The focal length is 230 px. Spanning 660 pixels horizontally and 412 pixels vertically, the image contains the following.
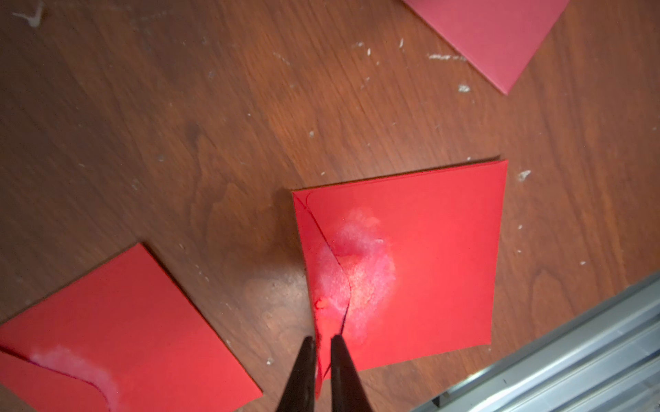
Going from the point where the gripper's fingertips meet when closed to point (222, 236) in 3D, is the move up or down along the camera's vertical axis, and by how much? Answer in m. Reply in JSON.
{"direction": "up", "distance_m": 0.037}

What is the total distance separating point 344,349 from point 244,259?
66 mm

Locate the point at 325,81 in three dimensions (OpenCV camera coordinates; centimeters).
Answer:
(0.0, -5.4, 10.4)

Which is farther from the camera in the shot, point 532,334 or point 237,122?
point 532,334

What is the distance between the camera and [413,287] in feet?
0.427

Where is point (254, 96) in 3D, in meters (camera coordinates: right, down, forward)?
(-0.032, -0.047, 0.103)

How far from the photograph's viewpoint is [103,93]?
99 millimetres

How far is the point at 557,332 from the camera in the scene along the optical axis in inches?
6.36

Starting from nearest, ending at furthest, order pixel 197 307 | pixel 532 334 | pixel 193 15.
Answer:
pixel 193 15, pixel 197 307, pixel 532 334

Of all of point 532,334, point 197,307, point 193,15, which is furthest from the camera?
point 532,334

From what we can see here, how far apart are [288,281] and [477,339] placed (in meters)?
0.125

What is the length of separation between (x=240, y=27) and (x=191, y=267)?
107 millimetres

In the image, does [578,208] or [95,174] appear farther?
[578,208]

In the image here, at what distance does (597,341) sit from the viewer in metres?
0.156

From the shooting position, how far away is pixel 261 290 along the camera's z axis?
125 mm

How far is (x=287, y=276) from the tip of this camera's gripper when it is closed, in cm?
4.0

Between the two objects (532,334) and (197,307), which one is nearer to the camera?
(197,307)

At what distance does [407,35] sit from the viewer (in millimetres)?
102

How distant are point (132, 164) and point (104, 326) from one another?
83mm

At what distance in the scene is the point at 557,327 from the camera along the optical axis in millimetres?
150

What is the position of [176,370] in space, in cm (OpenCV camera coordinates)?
(-8.4, 8.5, 13.1)

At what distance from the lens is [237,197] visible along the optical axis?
0.113 m

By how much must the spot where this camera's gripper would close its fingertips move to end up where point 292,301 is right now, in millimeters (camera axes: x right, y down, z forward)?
(-19, -2, 34)

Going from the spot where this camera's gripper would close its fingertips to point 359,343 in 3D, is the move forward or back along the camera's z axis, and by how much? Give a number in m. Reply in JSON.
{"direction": "forward", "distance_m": 0.039}

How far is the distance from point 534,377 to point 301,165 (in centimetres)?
20.8

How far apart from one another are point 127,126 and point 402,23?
0.421ft

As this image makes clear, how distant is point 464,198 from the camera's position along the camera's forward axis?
0.122 meters
